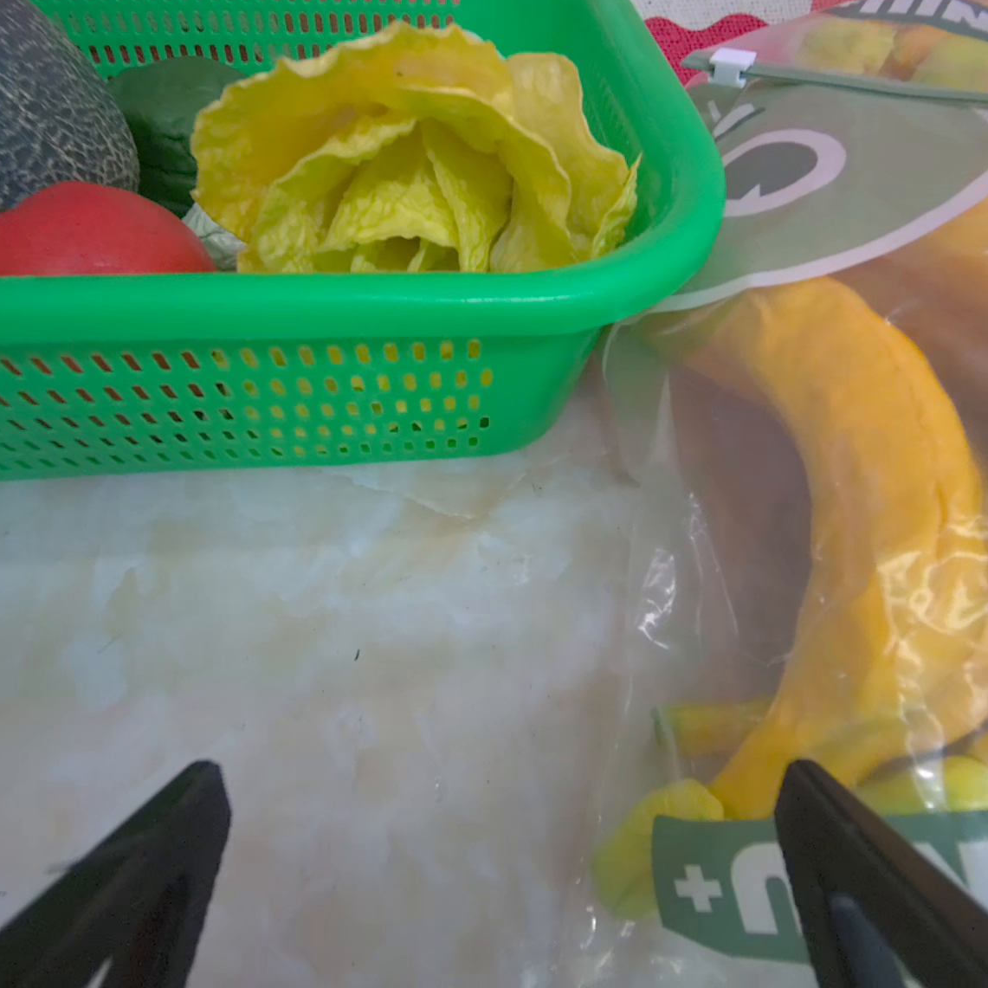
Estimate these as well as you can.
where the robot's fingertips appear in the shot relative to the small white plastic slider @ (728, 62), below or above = below
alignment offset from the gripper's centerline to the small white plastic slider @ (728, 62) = 0.07 metres right, 0.11 metres up
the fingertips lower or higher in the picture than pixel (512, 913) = higher
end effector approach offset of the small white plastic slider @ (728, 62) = 0.17 metres
